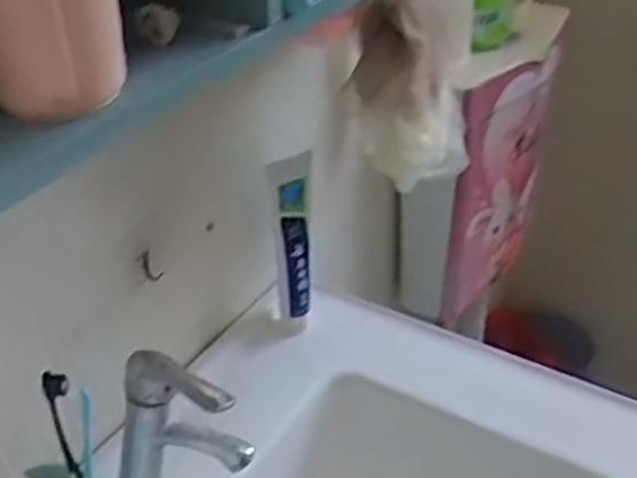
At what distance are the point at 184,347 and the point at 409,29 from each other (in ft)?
1.23

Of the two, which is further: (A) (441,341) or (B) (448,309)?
(B) (448,309)

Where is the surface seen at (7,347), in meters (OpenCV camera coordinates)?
(-0.250, 0.088, 0.647)

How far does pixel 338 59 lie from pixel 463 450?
1.329ft

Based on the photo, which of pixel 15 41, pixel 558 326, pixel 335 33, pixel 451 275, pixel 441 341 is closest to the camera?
pixel 15 41

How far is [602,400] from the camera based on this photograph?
80.7cm

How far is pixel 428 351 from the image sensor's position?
3.010 ft

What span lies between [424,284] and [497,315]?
353 mm

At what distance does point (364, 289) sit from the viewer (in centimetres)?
126.3

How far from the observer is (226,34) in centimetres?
52.5

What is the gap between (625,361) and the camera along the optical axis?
171.1 cm

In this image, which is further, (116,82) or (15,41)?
(116,82)

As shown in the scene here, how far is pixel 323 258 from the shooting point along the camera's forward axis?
1.19 m

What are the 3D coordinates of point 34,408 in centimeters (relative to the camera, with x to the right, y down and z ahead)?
(-23.3, 13.9, 66.0)

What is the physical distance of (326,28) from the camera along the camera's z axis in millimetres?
781

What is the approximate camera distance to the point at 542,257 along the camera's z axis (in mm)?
1523

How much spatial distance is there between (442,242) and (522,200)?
19.0 centimetres

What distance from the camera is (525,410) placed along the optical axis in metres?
0.87

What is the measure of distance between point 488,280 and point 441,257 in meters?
0.17

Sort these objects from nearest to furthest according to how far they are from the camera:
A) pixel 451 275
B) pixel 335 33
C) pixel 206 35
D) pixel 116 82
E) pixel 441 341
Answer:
pixel 116 82 < pixel 206 35 < pixel 335 33 < pixel 441 341 < pixel 451 275

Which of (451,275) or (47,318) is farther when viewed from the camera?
(451,275)

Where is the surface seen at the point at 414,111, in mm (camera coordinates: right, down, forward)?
(91, -121, 772)

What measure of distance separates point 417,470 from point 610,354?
100.4 cm
